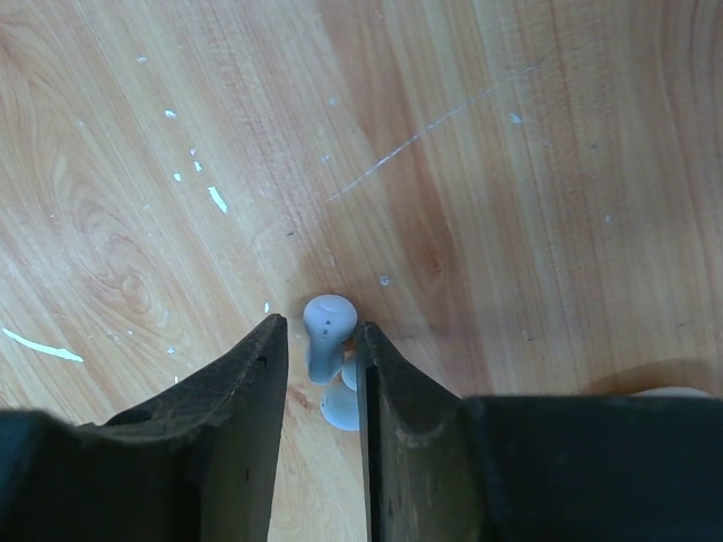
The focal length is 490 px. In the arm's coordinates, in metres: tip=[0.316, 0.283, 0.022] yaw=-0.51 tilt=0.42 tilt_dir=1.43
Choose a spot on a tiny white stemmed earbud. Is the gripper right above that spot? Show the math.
Tiny white stemmed earbud: at (327, 322)
Spot straight below the gripper: (320, 326)
Offset right in the picture ≈ 0.002 m
Offset up in the picture ≈ 0.001 m
Picture right, in the arm's axes = (cos(yaw), sin(yaw)) = (cos(-0.51), sin(-0.51)) = (0.873, -0.488)
Picture up, in the arm's axes = (-sin(yaw), cos(yaw)) = (0.488, 0.873)
Move = offset right · picture right + offset up · picture up = 0.002 · (0.873, -0.488) + 0.001 · (0.488, 0.873) = (0.002, 0.000) m
New position = tip + move = (0.316, 0.283) + (0.002, 0.000) = (0.318, 0.283) m
Distance to move = √(0.002² + 0.000²) = 0.002 m
Lined up (within 0.02 m)? 0.002 < 0.02, so yes
